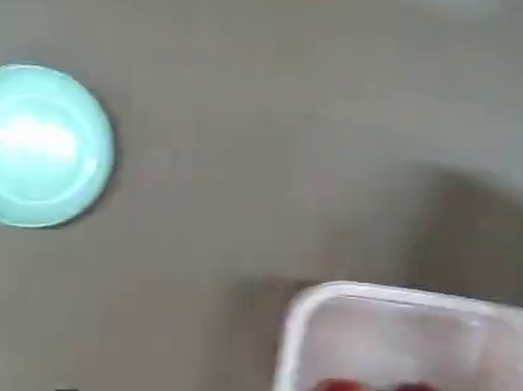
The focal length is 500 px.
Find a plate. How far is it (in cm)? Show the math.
Location: (28, 143)
Endpoints: (27, 64), (27, 227)
Apparent size = 227 - 64 = 163 px
True size ≈ 20.0 cm
Depth = focal length * true size / apparent size = 500 * 20.0 / 163 = 61.3 cm
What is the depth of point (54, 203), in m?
0.630
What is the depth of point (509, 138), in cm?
70.4
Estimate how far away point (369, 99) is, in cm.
68.0
